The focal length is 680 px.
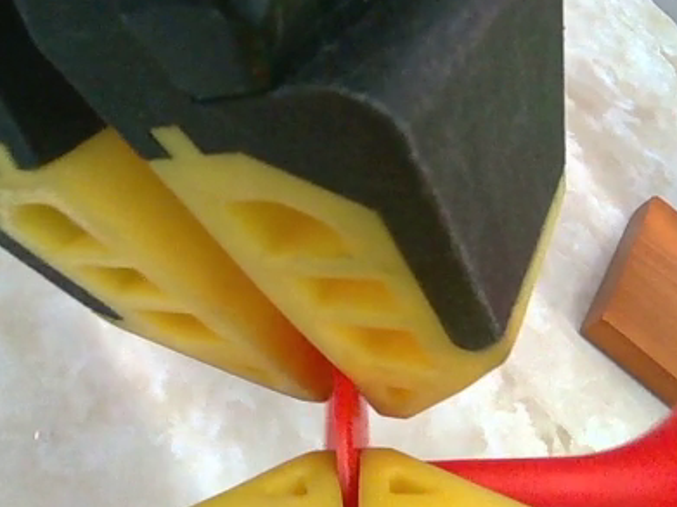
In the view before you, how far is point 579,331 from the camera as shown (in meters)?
0.365

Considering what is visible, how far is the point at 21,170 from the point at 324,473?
0.049 m

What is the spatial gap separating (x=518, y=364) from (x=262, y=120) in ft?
1.022

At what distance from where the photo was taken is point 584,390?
0.346 metres

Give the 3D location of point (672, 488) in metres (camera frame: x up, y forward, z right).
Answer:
(-0.039, 0.114, 0.056)

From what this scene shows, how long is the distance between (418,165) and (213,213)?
0.022m

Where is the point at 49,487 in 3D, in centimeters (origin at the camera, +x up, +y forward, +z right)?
(-8.0, 23.4, -9.9)

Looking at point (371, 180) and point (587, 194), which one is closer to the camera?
point (371, 180)

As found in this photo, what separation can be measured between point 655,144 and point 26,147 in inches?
19.81

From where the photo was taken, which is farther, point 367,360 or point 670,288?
point 670,288

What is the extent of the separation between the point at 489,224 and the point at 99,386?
0.226m

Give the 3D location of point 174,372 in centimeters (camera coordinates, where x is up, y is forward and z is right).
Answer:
(-4.7, 27.0, -6.5)

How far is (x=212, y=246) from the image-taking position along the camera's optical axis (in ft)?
0.281

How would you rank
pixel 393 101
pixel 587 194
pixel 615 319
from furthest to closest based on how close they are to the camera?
pixel 587 194 > pixel 615 319 > pixel 393 101

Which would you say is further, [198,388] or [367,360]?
[198,388]

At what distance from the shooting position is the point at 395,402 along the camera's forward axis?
0.306 ft

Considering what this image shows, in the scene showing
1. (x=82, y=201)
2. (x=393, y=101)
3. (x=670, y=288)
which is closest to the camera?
(x=393, y=101)

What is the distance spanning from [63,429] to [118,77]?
8.84 inches

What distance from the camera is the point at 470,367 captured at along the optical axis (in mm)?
77

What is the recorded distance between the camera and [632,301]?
36.4 centimetres

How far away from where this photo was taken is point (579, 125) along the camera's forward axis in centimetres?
46.5

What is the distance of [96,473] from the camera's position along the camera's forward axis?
0.792 ft

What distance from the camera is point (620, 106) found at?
0.500m
